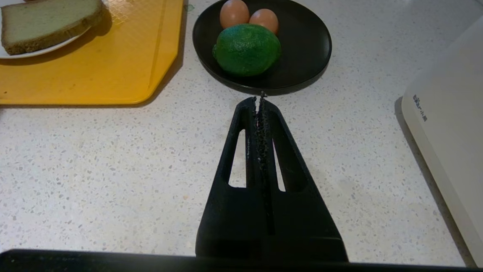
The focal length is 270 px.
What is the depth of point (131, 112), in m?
0.334
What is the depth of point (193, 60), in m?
0.383
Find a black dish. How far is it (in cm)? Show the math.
Location: (309, 40)
Opposite edges: (193, 26), (328, 62)
Apparent size = sqrt((328 - 193)**2 + (62 - 26)**2) = 140 px
True size ~ 20.1 cm
Depth = focal length * true size / apparent size = 270 * 20.1 / 140 = 38.8 cm
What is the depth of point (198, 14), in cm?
43.8
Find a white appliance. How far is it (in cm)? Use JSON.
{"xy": [455, 116], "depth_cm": 26.1}
